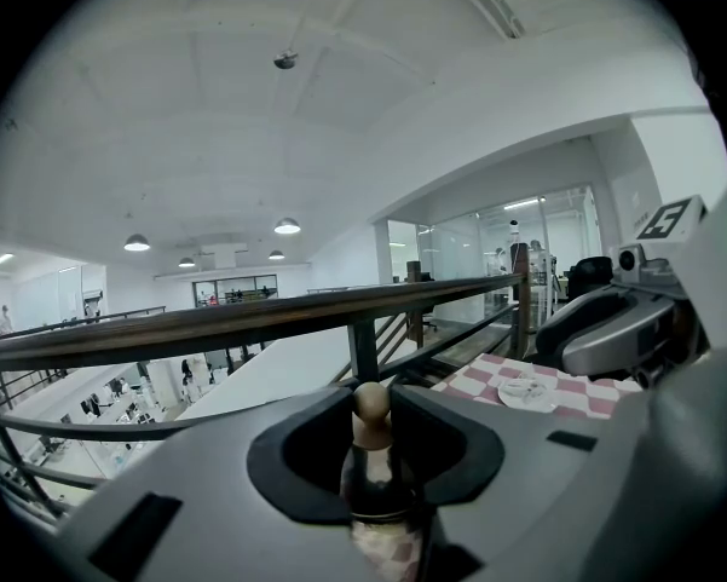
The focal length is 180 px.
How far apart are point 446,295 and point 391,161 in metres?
2.595

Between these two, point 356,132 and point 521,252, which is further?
point 356,132

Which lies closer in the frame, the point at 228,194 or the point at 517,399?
the point at 517,399

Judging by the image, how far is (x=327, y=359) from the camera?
6.289 feet

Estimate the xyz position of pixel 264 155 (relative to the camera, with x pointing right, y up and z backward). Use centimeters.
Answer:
(-174.0, 237.5, -254.9)

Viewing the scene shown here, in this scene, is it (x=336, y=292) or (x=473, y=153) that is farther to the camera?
(x=473, y=153)

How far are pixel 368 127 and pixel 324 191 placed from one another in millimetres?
1838

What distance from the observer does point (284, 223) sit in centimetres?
325.9

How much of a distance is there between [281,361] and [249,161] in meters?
3.393

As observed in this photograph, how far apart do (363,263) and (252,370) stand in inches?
112.29

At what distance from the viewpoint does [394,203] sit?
99.35 inches

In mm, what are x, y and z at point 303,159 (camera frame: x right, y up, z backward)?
(-1112, 2418, -2843)

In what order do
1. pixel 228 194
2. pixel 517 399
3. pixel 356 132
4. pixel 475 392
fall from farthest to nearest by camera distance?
pixel 228 194
pixel 356 132
pixel 475 392
pixel 517 399

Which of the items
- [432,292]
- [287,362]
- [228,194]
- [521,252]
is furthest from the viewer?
[228,194]

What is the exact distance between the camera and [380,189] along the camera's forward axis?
2.643 meters

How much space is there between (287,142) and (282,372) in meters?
3.365

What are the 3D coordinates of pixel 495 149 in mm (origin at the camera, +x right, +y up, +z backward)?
(1200, 1310, -1201)

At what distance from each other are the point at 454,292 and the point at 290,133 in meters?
3.316

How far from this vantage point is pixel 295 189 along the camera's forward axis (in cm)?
361.0

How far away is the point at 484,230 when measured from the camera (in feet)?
10.653

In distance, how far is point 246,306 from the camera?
299 millimetres

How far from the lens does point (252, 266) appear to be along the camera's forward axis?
5244 millimetres

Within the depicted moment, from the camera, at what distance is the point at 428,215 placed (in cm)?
371.6
